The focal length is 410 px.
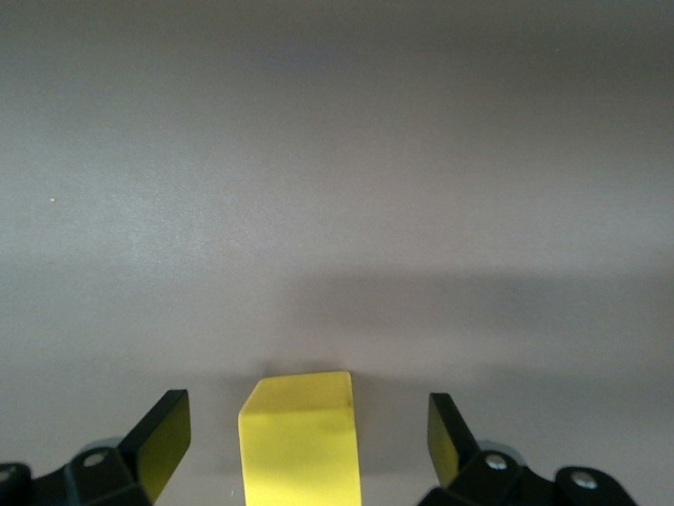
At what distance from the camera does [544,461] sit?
0.710ft

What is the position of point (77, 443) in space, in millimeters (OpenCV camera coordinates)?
(-141, 101, 217)

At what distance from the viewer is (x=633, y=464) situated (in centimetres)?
21.6

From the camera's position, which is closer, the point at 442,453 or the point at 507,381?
the point at 442,453

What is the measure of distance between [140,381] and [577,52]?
0.291 meters

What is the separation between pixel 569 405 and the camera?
21.6 centimetres

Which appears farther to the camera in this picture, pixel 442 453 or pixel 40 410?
pixel 40 410

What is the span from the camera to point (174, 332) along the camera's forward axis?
0.709ft

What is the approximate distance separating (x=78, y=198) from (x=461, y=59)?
21.6 centimetres

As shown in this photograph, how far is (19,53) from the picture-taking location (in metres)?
0.214

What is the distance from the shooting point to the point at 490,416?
0.710 feet

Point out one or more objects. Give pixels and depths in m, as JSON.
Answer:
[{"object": "brown table", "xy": [338, 190], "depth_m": 0.215}, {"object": "yellow block", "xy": [300, 438], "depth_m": 0.168}]

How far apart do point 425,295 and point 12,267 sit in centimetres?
22.2

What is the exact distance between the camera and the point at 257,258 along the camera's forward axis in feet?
0.707

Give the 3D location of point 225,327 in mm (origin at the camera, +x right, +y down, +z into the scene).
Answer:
(-60, 39, 216)

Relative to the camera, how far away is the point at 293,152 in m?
0.215

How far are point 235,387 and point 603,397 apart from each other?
19.7 centimetres

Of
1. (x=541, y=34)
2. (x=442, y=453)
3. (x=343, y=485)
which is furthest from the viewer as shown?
(x=541, y=34)
